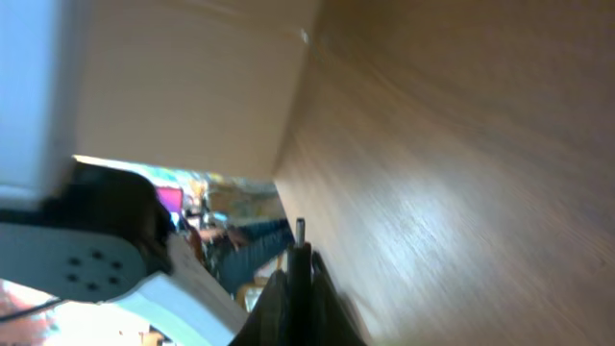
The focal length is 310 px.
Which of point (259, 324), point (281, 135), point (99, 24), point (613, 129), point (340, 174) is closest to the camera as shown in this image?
point (259, 324)

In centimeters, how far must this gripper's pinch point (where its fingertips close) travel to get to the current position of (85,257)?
18.0

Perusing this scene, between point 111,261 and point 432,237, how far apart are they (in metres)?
0.289

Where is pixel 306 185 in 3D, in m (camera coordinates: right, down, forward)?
(0.003, 0.029, 0.655)

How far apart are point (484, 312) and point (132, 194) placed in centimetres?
30.9

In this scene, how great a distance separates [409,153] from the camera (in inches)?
14.59

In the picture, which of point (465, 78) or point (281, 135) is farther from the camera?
point (281, 135)

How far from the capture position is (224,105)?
75.4 cm

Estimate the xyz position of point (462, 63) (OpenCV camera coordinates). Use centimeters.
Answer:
(15.9, -10.9, 31.2)

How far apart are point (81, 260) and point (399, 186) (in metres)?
0.321

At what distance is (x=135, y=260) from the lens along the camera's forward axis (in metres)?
0.215

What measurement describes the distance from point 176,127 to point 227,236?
4.918 feet

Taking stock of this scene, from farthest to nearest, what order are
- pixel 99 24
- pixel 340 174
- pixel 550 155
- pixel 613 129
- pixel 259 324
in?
pixel 99 24 > pixel 340 174 > pixel 550 155 > pixel 613 129 > pixel 259 324

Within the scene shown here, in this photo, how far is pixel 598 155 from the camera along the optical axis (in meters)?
0.203

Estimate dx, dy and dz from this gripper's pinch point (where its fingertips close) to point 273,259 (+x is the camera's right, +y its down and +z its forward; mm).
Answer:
(-213, 556, 2028)

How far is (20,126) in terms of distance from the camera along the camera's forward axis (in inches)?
6.77

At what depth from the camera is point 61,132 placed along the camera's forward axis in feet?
0.627

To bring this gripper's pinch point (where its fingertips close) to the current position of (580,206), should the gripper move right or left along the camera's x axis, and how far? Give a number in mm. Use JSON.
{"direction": "right", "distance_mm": 187}

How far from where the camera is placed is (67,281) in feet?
0.676

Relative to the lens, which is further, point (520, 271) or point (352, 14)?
point (352, 14)

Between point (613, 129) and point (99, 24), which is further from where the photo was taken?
point (99, 24)

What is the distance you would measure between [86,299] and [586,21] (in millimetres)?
402

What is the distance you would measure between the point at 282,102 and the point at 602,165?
0.659m

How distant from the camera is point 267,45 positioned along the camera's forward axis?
705 mm

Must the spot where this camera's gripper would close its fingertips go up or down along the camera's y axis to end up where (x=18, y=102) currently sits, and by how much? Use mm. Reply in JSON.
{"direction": "up", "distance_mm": 72}

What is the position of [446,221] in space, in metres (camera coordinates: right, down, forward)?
(0.142, 0.049, 0.311)

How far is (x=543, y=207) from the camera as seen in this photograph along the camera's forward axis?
230mm
